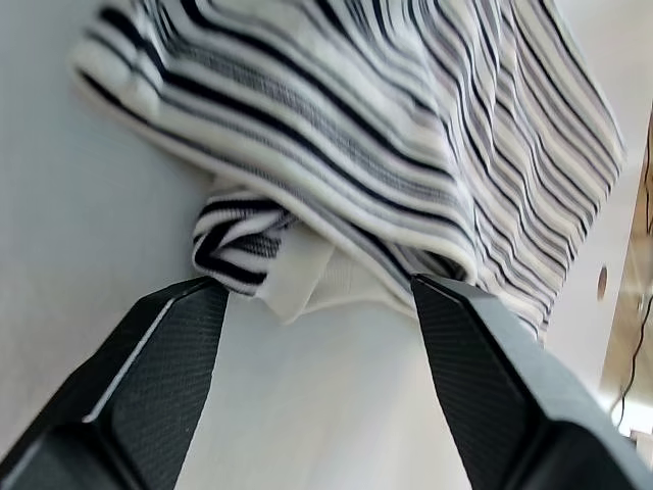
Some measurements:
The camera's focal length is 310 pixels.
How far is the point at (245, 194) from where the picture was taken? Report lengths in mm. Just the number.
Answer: 87
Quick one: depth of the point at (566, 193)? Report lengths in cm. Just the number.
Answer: 22.7
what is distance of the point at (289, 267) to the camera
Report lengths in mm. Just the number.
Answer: 96
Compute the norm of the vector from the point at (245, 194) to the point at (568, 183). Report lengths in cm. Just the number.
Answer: 24.8
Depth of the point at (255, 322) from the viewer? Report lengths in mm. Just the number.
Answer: 102
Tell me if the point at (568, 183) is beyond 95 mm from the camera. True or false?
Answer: True.
